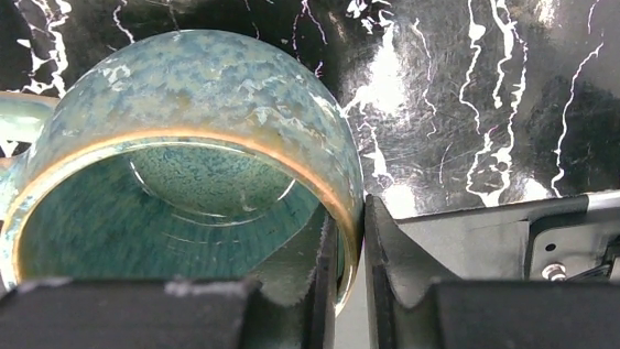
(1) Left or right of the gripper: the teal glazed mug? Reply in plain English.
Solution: Should be left.
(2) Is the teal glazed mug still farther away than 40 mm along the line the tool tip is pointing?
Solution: no
